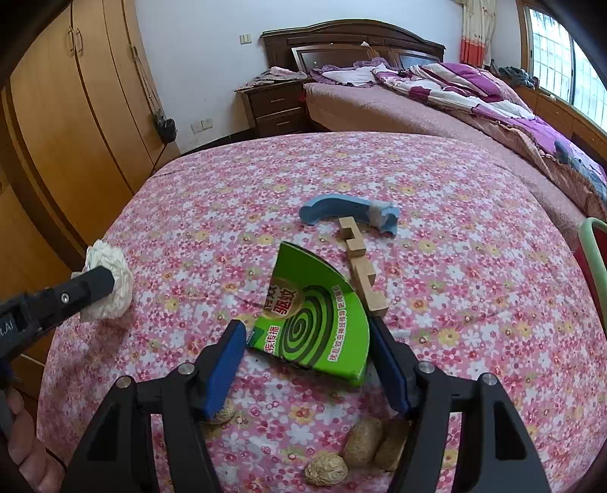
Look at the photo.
the spot at pixel <297, 242> depth (m) = 0.166
closer one (the spot at pixel <375, 401>, the spot at pixel <195, 374>) = spot at pixel <195, 374>
viewer distance to the spot at pixel <396, 327> (m) = 0.117
camera-to-spot at pixel <393, 266> distance (m) = 0.142
